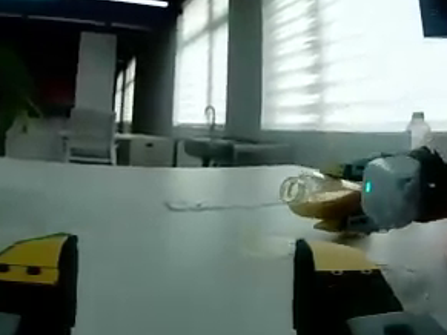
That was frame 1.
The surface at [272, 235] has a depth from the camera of five hundred fifty-eight millimetres.
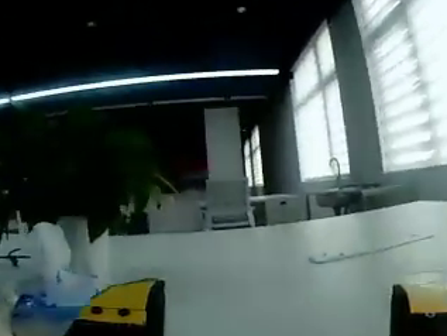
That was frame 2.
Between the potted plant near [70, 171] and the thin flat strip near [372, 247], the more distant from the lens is the thin flat strip.
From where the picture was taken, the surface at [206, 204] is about two thousand nine hundred sixty-nine millimetres away.
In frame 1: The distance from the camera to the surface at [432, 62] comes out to one thousand two hundred twenty millimetres.
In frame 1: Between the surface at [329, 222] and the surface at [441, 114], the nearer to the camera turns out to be the surface at [329, 222].
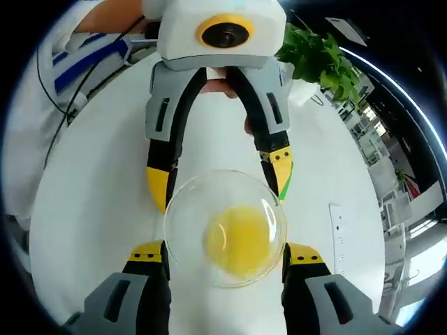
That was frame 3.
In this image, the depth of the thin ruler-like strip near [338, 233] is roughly two hundred forty-eight millimetres.
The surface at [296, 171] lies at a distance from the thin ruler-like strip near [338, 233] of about one hundred eighty millimetres.
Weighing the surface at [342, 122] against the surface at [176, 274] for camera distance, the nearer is the surface at [176, 274].
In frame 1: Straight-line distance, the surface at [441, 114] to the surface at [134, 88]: four thousand nine hundred thirty-six millimetres.
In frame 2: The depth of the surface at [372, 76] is two thousand one hundred forty-four millimetres.
